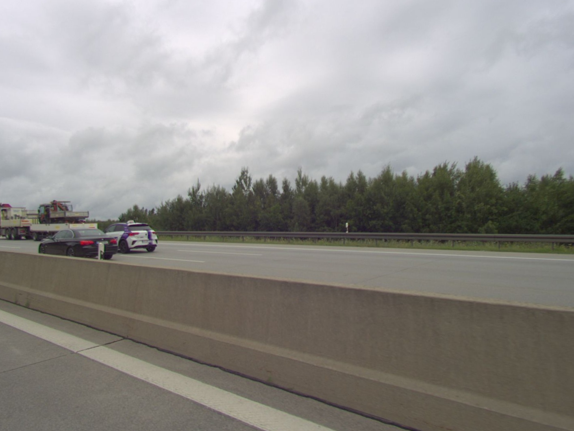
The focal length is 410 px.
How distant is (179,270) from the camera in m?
12.9

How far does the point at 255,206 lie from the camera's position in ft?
244

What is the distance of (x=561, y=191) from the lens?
48499 mm

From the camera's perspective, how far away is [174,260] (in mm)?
16611

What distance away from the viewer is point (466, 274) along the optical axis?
11381mm

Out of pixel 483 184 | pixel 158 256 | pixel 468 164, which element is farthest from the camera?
pixel 468 164

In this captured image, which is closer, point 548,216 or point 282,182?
point 548,216

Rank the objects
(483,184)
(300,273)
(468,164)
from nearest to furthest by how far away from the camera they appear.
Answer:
(300,273) < (483,184) < (468,164)

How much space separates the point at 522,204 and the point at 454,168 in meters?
11.7

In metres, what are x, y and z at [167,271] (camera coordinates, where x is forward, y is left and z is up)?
(12.77, 3.83, -1.75)

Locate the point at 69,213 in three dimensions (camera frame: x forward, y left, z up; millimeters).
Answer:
(34020, 18856, 196)

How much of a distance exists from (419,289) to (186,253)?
13.6m

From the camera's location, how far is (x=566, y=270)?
1201 centimetres

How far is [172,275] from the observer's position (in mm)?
11846

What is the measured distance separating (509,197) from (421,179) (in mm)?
10282

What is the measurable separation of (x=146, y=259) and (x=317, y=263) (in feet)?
20.2

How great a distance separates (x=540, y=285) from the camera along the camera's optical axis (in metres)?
9.49

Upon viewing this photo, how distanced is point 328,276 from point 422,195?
153ft

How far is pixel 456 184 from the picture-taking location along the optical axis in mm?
57141

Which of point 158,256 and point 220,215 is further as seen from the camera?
point 220,215

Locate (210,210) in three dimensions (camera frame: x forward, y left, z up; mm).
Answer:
(78024, 14952, 892)

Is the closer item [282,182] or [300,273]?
[300,273]

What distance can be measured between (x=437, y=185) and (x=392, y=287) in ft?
164
